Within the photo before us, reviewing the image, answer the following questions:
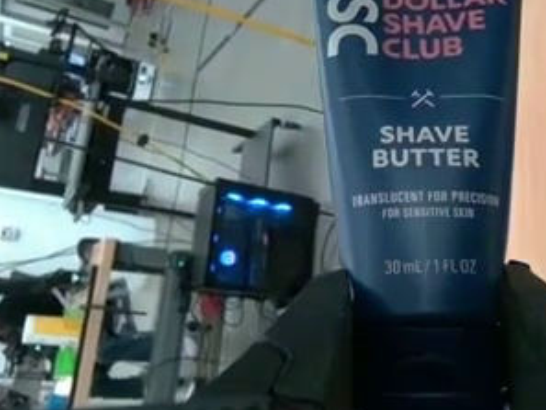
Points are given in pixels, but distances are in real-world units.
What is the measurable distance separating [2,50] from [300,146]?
1.38 metres

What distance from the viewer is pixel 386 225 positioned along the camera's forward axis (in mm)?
97

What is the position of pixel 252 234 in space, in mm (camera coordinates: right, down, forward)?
(-78, 130, 2711)

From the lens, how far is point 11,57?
2.65m

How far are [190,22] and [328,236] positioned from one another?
3.74 m

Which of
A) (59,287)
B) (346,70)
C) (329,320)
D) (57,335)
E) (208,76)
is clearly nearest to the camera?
(329,320)

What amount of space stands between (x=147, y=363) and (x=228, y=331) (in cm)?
40.4

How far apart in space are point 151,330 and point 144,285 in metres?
0.22

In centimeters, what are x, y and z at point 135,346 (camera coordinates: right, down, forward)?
(-62.5, 65.9, 294.4)

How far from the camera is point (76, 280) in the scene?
2940 mm

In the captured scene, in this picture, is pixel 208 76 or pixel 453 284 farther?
pixel 208 76

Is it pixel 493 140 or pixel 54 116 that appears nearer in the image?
pixel 493 140

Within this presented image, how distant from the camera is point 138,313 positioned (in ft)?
9.30

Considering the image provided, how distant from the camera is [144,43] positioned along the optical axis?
6170mm

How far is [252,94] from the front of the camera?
3989 mm

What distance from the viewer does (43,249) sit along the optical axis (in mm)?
4616

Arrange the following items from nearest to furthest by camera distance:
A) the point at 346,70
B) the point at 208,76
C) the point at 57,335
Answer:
the point at 346,70
the point at 57,335
the point at 208,76

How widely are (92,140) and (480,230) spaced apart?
281.1 centimetres

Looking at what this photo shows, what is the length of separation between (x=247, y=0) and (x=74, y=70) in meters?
1.99

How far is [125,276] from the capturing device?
118.85 inches

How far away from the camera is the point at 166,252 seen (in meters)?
2.88

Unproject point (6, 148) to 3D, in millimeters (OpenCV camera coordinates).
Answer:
(-1140, -252, 2800)

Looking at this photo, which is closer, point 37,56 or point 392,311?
point 392,311
